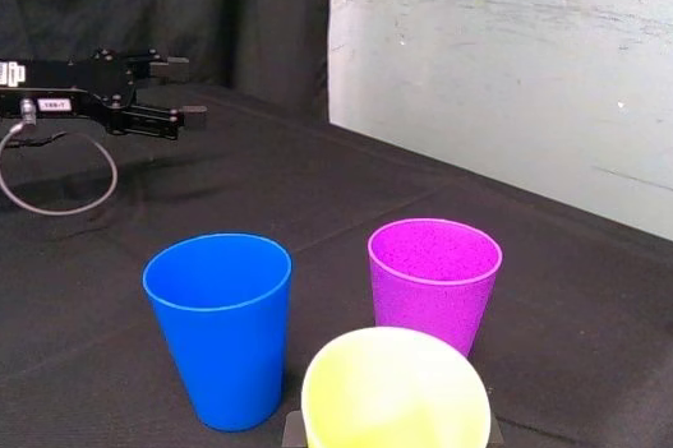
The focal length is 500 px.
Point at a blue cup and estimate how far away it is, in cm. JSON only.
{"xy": [222, 327], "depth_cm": 20.0}
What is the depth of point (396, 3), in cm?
87.1
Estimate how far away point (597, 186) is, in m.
0.717
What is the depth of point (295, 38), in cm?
88.7
